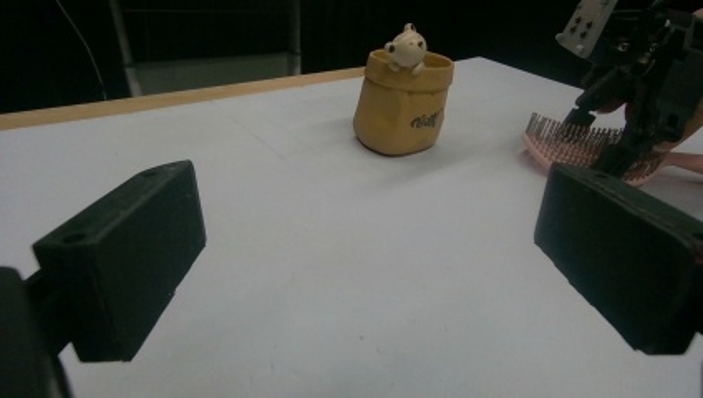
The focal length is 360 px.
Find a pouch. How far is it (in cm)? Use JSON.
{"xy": [403, 103], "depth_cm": 29.7}
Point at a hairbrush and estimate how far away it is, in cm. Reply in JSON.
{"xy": [572, 141], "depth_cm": 32.4}
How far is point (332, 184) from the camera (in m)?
0.28
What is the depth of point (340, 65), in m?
2.46
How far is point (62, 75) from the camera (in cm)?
132.1
